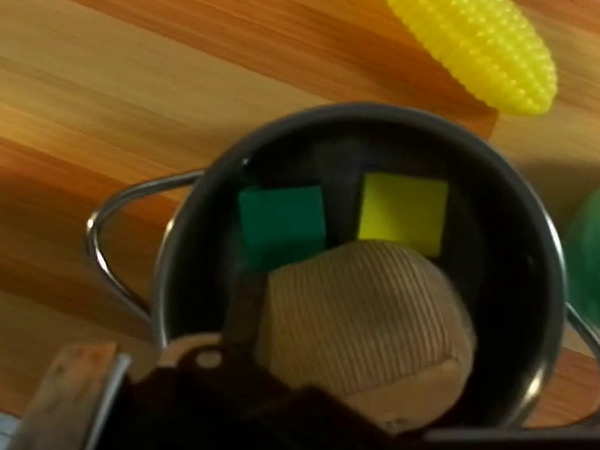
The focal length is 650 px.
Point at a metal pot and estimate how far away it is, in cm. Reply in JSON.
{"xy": [506, 261], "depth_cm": 22.3}
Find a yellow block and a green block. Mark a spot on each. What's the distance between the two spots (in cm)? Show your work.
Yellow block: pixel (403, 202), depth ≈ 22.9 cm
Green block: pixel (282, 216), depth ≈ 22.3 cm
Offset in the image plane ≈ 4.3 cm
Depth offset = 22.9 - 22.3 = 0.6 cm
Distance = √(offset in the image plane² + depth offset²) = √(4.3² + 0.6²) = 4.3 cm
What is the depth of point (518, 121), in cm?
27.0
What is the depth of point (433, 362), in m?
0.193
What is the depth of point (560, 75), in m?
0.267
